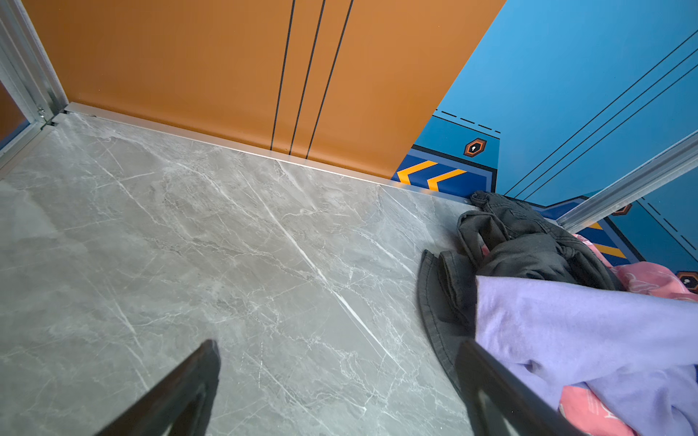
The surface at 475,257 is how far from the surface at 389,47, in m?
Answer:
0.345 metres
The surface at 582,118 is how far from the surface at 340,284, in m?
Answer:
0.569 metres
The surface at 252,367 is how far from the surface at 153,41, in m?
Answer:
0.425 metres
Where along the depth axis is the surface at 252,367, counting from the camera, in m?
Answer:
0.263 metres
